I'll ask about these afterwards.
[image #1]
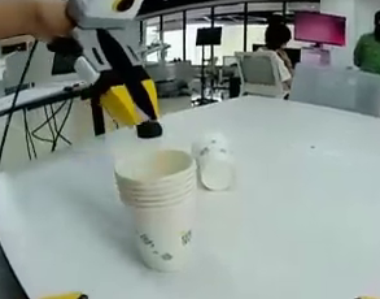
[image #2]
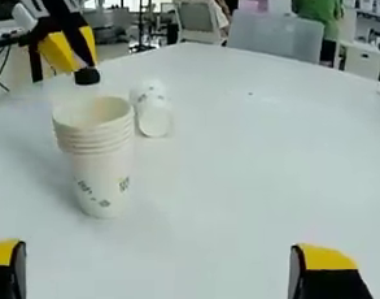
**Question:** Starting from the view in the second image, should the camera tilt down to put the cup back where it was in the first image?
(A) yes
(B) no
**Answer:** (B)

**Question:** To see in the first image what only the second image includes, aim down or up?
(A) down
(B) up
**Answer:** (A)

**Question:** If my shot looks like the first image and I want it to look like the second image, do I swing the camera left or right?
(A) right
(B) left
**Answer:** (A)

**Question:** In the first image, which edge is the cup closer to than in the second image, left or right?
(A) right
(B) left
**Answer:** (A)

